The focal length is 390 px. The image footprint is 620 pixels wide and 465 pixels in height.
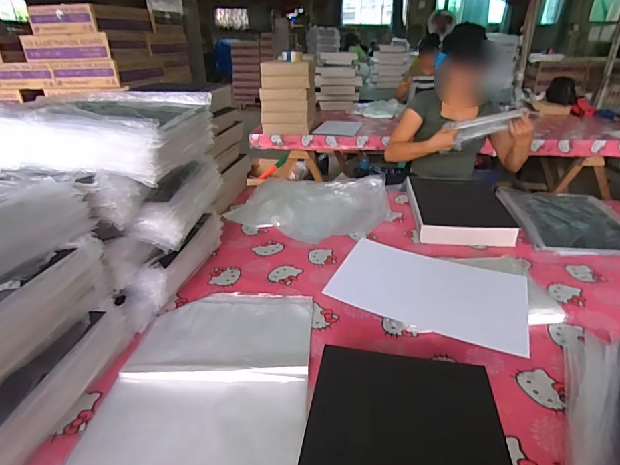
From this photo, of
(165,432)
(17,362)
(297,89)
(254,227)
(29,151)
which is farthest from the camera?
(297,89)

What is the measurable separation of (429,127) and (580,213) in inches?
25.46

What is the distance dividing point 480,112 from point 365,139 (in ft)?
2.578

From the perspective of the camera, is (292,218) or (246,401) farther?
(292,218)

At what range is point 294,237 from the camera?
1.129 meters

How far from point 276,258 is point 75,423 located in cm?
55.4

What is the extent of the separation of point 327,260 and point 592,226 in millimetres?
799

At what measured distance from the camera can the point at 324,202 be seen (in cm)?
130.4

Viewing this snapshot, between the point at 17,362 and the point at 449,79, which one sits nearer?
the point at 17,362

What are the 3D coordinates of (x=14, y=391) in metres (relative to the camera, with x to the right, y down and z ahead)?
(-0.356, 0.192, 0.482)

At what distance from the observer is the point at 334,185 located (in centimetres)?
143.3

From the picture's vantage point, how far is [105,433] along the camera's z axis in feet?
1.860

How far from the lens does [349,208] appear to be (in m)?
1.278

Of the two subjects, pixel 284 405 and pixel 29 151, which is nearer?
pixel 284 405

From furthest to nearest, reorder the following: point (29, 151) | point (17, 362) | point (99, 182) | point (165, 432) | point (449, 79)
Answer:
point (449, 79) > point (29, 151) > point (99, 182) > point (165, 432) > point (17, 362)

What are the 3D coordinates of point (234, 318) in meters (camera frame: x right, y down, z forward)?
(-0.154, 0.176, 0.804)

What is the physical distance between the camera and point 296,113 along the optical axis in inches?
90.77

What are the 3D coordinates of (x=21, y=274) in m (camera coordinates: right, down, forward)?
(-0.360, 0.052, 0.497)

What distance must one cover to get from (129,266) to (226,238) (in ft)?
1.422

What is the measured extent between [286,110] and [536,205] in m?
1.535

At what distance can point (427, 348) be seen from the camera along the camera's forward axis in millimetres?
726

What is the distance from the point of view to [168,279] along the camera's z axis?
0.758m

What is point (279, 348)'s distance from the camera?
0.723 meters
